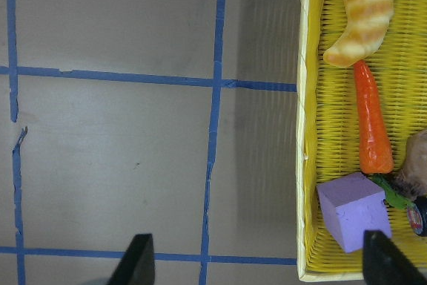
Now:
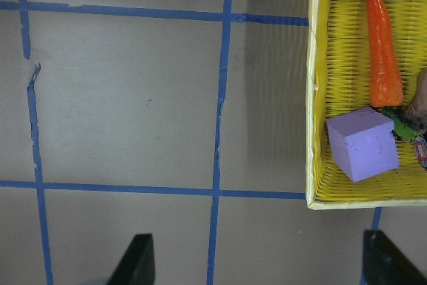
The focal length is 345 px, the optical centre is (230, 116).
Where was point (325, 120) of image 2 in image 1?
[316, 185]
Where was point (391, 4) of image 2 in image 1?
[377, 72]
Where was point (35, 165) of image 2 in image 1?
[17, 230]
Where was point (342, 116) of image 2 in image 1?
[332, 181]
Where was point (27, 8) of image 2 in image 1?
[16, 72]
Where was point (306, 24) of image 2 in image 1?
[295, 91]
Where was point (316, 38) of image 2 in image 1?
[304, 109]
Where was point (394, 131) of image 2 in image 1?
[385, 200]
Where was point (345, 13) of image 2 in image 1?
[334, 81]
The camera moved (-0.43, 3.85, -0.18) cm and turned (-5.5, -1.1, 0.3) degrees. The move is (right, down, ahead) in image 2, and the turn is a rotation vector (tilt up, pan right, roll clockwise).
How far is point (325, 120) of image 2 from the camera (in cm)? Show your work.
Same point in image 1: (316, 185)
Lens distortion: small
Corrected for the turn = (316, 185) rotated by (5.5, 1.1, -0.3) degrees = (322, 151)
Parallax in y = 151 − 120 = 31 px
Pixels from centre = 151 − 116 = 35 px
Depth = (focal length × move down − pixels from centre × move ahead) / parallax = (345 × 3.85 − 35 × (-0.18)) / 31 = (1328.25 − (-6.3)) / 31 = 1334.55 / 31 = 43.0 cm
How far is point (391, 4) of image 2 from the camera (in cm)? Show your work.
Same point in image 1: (377, 72)
Lens distortion: small
Corrected for the turn = (377, 72) rotated by (5.5, 1.1, -0.3) degrees = (387, 36)
Parallax in y = 36 − 4 = 32 px
Pixels from centre = 36 − 116 = -80 px
Depth = (focal length × move down − pixels from centre × move ahead) / parallax = (345 × 3.85 − (-80) × (-0.18)) / 32 = (1328.25 − 14.4) / 32 = 1313.85 / 32 = 41.1 cm
